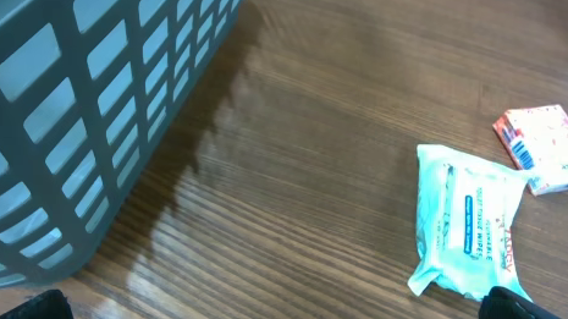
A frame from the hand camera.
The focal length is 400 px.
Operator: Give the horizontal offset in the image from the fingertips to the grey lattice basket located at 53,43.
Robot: About 72 millimetres left.
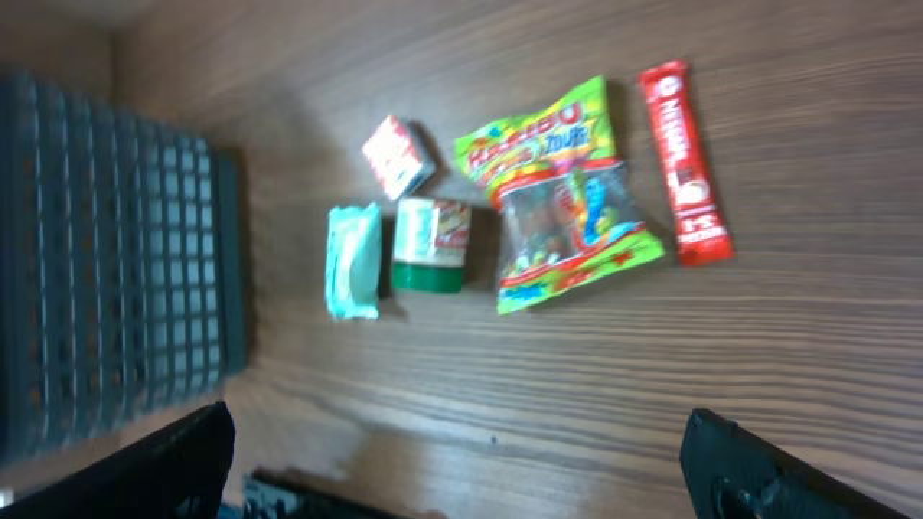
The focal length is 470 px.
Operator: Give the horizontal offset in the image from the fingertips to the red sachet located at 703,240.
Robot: About 179 millimetres right.
